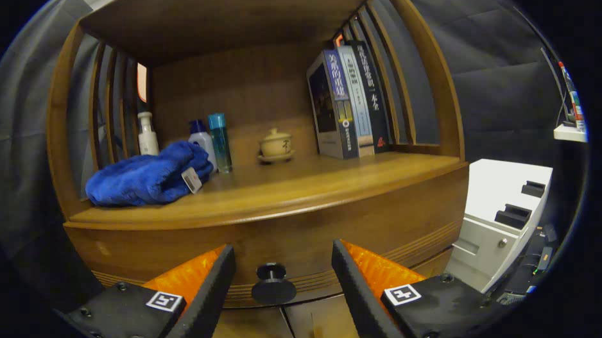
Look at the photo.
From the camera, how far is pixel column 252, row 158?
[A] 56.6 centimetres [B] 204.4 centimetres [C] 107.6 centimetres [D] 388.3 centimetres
A
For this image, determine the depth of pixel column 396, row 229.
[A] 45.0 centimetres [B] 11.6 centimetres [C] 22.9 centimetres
C
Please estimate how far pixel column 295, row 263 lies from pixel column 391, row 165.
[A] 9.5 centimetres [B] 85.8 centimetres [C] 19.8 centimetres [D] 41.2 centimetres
C
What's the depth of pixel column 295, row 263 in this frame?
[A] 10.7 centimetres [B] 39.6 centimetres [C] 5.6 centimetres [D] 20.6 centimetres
D
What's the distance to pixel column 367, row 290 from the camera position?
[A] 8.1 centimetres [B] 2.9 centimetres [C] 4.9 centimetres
A
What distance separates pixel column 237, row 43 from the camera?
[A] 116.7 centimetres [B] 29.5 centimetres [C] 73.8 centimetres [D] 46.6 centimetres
D
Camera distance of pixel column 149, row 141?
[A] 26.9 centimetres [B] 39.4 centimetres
B
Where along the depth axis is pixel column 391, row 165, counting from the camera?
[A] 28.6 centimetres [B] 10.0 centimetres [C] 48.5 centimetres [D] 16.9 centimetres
A
